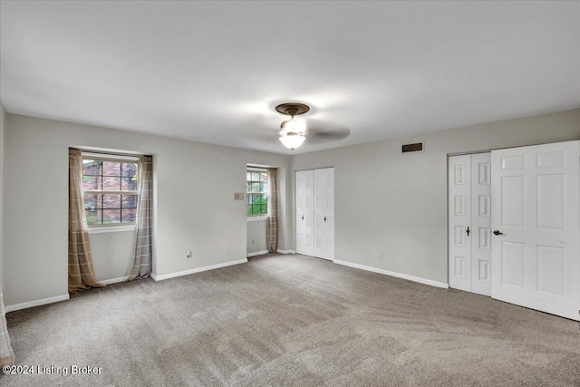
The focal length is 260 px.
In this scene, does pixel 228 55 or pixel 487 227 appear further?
pixel 487 227

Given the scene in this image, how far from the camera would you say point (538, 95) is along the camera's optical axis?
2.81 m

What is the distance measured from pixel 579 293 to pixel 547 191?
1.22 metres

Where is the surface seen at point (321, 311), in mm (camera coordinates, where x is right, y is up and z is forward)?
(401, -1510, 3389)

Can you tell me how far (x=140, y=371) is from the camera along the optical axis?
2.27 m

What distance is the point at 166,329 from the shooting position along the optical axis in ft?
9.73

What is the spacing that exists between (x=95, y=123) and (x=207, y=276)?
3.06 metres

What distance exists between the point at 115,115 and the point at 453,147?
4928 millimetres

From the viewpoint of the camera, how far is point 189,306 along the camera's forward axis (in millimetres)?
3557

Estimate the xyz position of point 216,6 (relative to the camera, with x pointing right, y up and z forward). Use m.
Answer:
(-0.41, 1.05, 1.48)

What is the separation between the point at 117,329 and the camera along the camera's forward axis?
296cm

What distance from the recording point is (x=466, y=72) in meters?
2.29

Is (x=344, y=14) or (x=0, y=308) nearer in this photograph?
(x=344, y=14)

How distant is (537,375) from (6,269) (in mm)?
5851

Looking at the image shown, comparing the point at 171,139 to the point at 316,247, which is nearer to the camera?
the point at 171,139

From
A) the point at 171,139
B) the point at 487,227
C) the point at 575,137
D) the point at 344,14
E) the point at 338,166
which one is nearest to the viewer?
the point at 344,14

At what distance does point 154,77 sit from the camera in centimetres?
237

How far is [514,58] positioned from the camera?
2057 mm

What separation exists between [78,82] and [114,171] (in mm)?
2497

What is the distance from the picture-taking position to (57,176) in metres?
3.75

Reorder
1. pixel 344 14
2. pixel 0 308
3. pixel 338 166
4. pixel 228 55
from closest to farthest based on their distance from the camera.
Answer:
pixel 344 14, pixel 228 55, pixel 0 308, pixel 338 166

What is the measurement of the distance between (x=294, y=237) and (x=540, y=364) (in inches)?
196

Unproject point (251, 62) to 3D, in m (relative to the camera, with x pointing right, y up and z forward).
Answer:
(-0.31, 1.04, 2.12)
